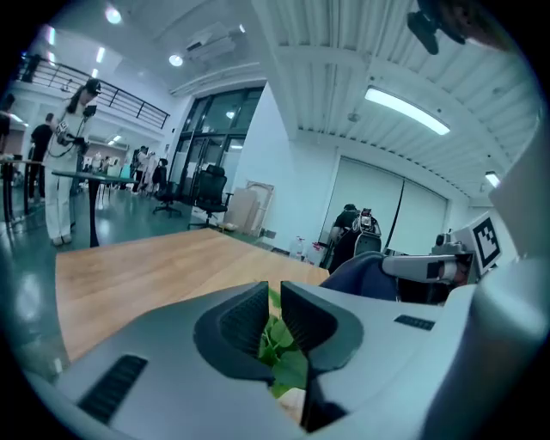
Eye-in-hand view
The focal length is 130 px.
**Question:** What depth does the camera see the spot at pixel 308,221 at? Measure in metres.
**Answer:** 2.952 m

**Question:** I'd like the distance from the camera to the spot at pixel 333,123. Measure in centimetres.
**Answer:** 215.0 cm

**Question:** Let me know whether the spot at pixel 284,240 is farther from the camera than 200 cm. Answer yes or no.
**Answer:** Yes

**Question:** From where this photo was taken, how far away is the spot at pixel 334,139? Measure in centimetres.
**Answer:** 260.5 cm

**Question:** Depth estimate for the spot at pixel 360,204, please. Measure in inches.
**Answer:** 108.2 in

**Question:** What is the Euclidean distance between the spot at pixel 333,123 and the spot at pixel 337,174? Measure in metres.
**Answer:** 1.160 m

